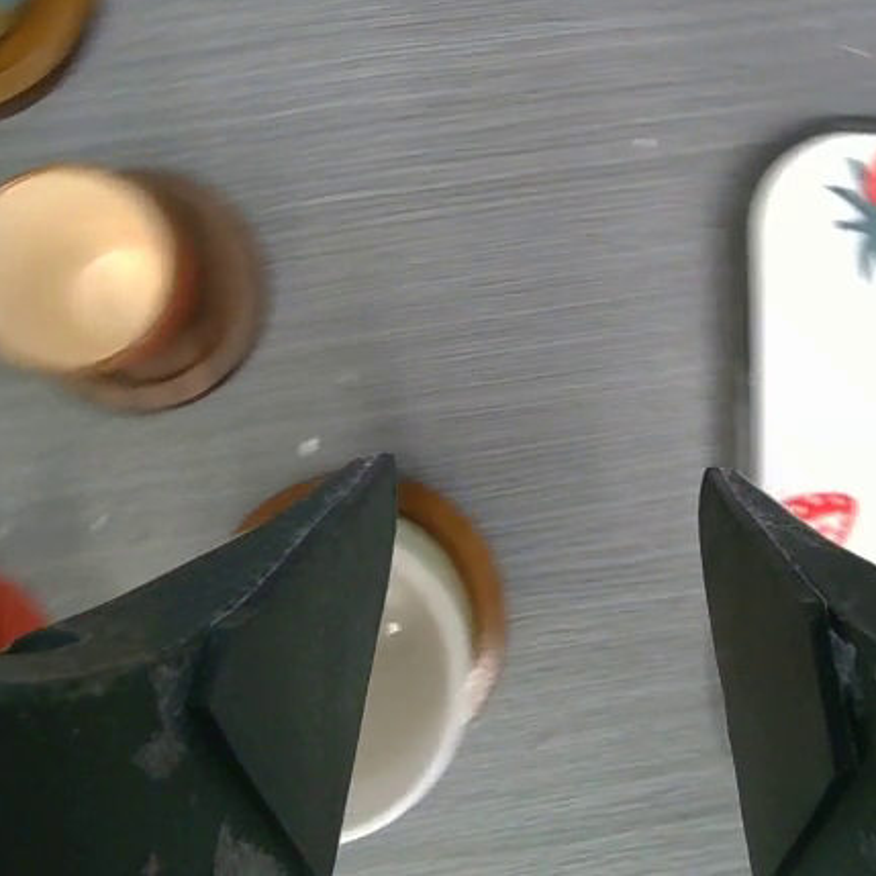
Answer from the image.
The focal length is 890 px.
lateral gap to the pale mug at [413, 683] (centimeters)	3 to the left
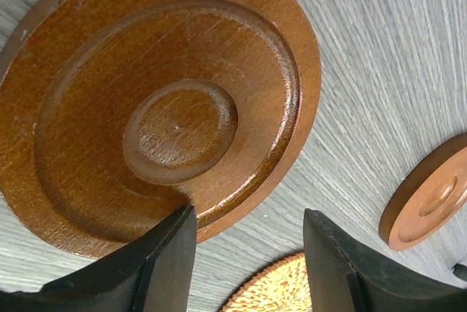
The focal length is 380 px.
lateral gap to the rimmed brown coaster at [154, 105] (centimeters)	3 to the left
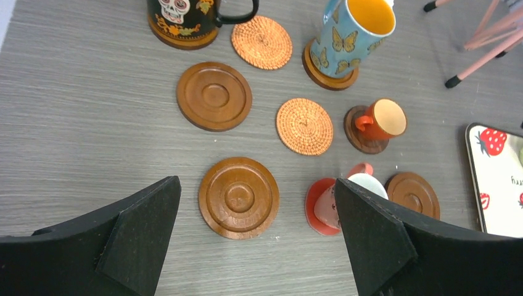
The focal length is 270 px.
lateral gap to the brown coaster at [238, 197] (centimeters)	3 to the left
